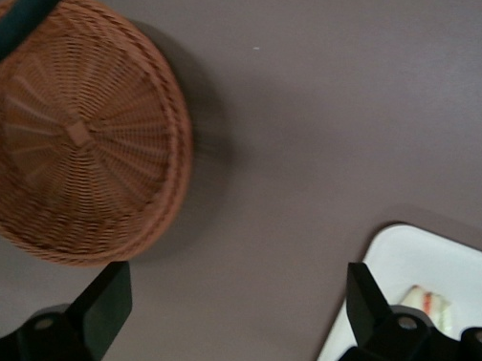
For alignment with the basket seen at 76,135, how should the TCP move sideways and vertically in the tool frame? 20.8 centimetres left, then 2.3 centimetres up.
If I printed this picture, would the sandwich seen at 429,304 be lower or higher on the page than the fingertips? Lower.
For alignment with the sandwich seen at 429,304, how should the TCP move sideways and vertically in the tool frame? 19.0 centimetres right, then 15.8 centimetres down.
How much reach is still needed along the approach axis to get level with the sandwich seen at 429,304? 21.8 centimetres.
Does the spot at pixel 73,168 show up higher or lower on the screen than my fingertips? Higher.
